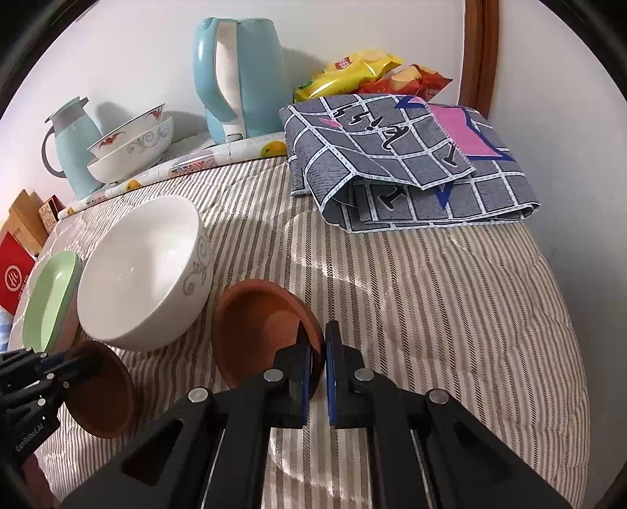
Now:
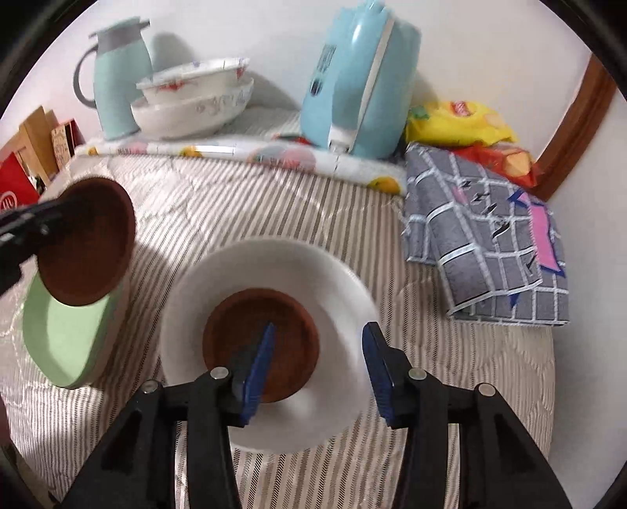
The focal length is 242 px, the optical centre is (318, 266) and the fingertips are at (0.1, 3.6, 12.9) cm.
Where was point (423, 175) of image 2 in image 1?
[287, 121]
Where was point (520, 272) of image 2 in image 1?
[438, 167]
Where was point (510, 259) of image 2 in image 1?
[419, 158]
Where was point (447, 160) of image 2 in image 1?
[318, 102]
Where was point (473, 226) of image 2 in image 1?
[346, 137]
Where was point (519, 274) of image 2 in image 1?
[436, 168]
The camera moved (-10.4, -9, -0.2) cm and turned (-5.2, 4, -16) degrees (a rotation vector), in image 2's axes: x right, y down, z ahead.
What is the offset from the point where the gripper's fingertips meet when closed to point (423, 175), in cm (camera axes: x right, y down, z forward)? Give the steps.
Match in image 1: (287, 121)
Lens distortion: too large to triangulate
Depth ≈ 20.8 cm
Right of the camera ≈ 10.3 cm
Down from the camera ≈ -8.8 cm
From the fingertips = (right, down, depth) - fingertips = (10.3, -8.8, 20.8) - (0.1, 3.6, 12.9) = (10.2, -12.4, 7.9) cm
If I closed now, would that point be between the fingertips? no
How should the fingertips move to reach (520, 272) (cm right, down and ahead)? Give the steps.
Match in image 1: (438, 167)
Lens distortion: too large to triangulate
Depth ≈ 20.6 cm
Right of the camera ≈ 23.3 cm
Down from the camera ≈ 0.7 cm
From the fingertips = (right, down, depth) - fingertips = (23.3, 0.7, 20.6) - (0.1, 3.6, 12.9) = (23.2, -2.9, 7.7) cm
If I closed now, would that point be between the fingertips? no
